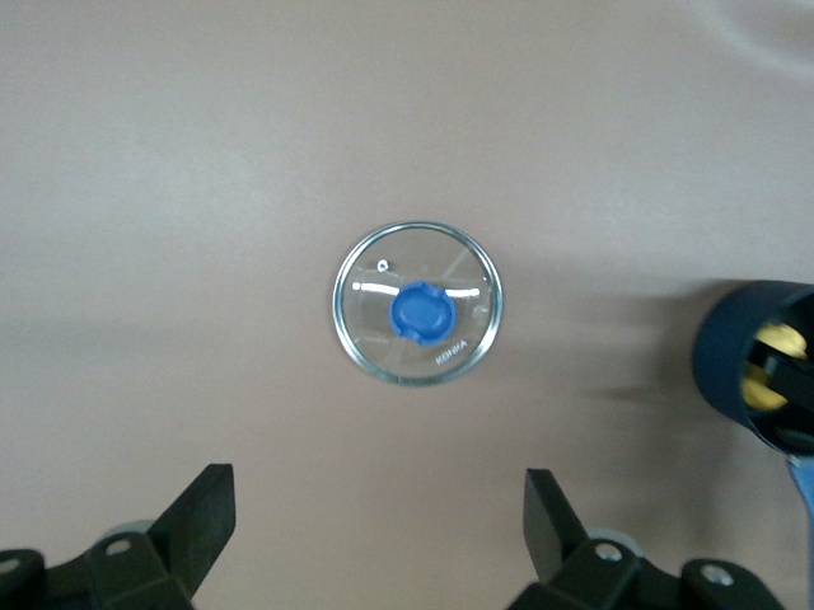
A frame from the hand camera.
Estimate the lid at 417,305's real width, not how big it looks in the image. Use centimeters. Answer: 17.3 cm
Calculate the distance from the pot at 744,369 to the lid at 417,305. Use centimeters. Answer: 33.9 cm
